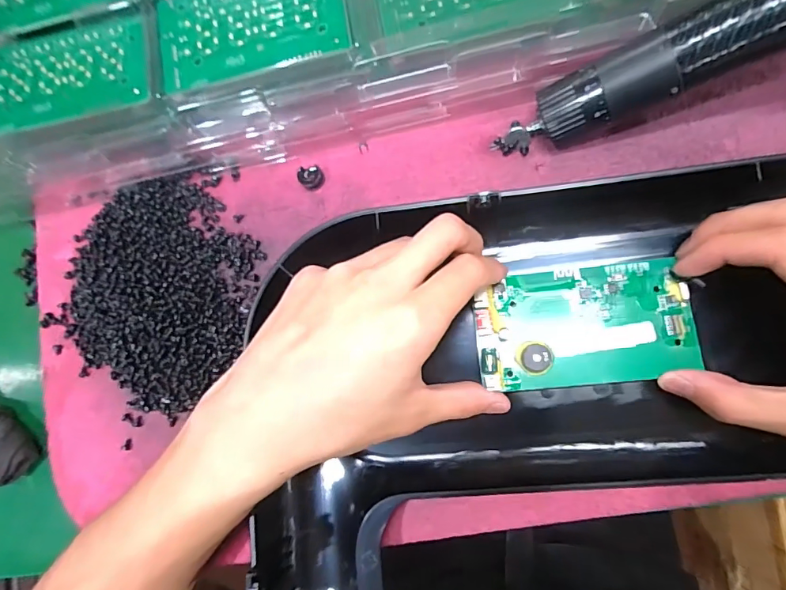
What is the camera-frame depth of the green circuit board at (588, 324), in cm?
23.5
